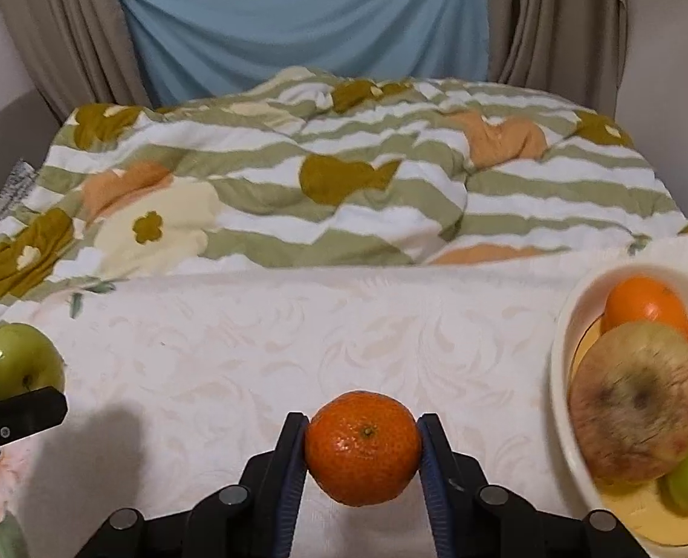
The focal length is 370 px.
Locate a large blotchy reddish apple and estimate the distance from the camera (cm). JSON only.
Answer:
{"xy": [641, 400], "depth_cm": 10.7}

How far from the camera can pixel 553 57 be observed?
0.965 meters

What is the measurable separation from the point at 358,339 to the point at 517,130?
2.299 ft

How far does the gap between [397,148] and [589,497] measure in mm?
685

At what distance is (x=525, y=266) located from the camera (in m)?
0.266

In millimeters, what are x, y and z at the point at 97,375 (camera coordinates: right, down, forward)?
(-186, 65, 227)

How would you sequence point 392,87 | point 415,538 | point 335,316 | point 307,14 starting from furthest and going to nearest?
point 307,14
point 392,87
point 335,316
point 415,538

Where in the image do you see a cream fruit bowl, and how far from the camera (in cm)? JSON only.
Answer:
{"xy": [562, 366], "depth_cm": 15.2}

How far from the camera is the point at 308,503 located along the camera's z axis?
0.515 feet

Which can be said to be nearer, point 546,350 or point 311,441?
point 311,441

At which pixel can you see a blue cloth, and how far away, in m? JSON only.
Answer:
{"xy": [305, 22], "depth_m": 1.113}

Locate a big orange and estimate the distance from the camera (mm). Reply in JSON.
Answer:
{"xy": [644, 303], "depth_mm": 151}

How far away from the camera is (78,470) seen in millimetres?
177

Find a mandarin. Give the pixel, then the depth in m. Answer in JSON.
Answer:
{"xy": [363, 448], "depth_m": 0.094}

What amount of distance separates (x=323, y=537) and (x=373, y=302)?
0.144 m

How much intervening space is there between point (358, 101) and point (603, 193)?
65.2 centimetres

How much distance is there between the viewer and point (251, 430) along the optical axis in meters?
0.188

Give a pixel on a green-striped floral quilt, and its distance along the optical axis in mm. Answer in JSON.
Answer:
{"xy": [360, 185], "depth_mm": 598}

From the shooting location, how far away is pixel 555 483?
0.468 ft

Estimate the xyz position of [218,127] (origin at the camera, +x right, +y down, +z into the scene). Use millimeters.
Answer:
(-289, -360, 779)

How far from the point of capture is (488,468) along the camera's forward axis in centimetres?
15.5

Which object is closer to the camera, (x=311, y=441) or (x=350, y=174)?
(x=311, y=441)

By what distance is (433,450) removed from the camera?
0.297ft
